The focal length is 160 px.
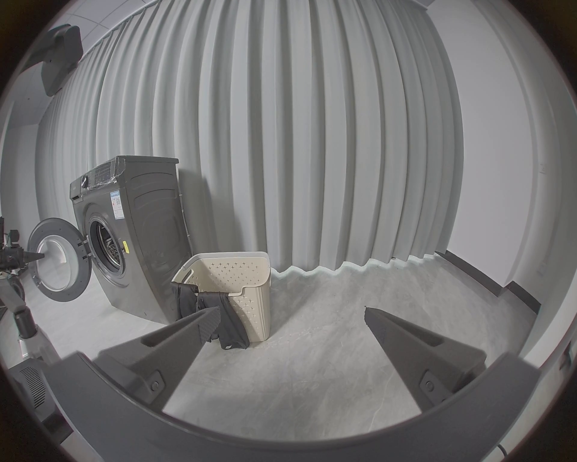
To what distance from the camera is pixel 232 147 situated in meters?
0.888

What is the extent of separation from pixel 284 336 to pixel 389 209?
1062 millimetres

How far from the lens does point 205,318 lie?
3.21 inches

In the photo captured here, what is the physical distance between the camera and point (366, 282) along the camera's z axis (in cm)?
100.2

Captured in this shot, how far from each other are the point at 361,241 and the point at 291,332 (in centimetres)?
78.9

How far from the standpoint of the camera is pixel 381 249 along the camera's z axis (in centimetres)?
113.5

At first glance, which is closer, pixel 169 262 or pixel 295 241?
pixel 169 262

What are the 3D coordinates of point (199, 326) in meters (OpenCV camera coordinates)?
(-0.052, 0.056, 0.075)

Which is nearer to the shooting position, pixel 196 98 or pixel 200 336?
pixel 200 336

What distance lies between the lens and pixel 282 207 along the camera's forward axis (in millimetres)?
973

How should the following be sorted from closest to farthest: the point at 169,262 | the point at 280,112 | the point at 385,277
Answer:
the point at 169,262 → the point at 280,112 → the point at 385,277

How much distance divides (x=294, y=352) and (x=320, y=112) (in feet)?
4.162

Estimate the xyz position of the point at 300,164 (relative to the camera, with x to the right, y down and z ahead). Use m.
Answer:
(0.069, -0.405, 0.916)

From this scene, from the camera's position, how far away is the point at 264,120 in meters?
0.816

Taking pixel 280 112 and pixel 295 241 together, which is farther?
pixel 295 241

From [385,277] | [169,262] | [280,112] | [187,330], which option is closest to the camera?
[187,330]

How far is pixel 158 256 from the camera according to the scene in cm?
60.0

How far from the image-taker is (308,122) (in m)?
0.804

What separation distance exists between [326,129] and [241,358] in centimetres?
129.0

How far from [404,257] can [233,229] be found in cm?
140.6

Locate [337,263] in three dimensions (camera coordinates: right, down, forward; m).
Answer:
(0.359, 0.242, 1.124)

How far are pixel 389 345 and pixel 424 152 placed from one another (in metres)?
1.361

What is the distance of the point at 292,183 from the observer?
0.972 metres
